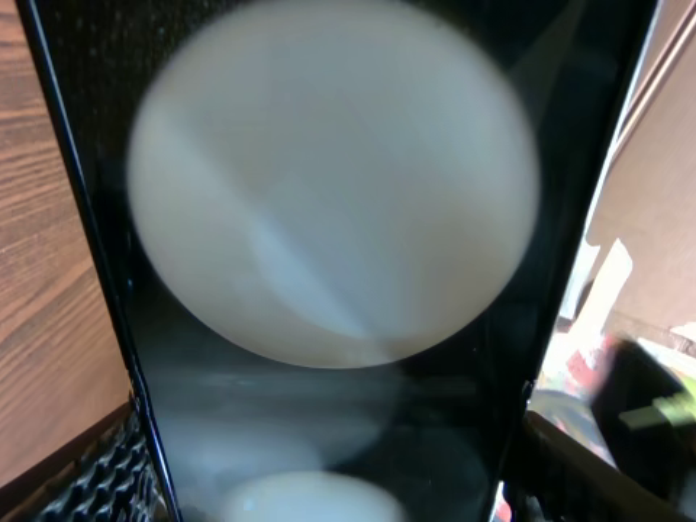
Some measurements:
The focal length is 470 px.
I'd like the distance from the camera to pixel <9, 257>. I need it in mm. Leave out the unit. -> 207
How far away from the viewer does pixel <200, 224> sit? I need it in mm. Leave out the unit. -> 67
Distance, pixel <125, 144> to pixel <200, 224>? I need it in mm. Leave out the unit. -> 14
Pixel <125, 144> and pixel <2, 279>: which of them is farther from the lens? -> pixel <2, 279>
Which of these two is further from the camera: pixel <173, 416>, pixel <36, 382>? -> pixel <36, 382>
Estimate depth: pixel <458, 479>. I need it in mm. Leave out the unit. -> 94
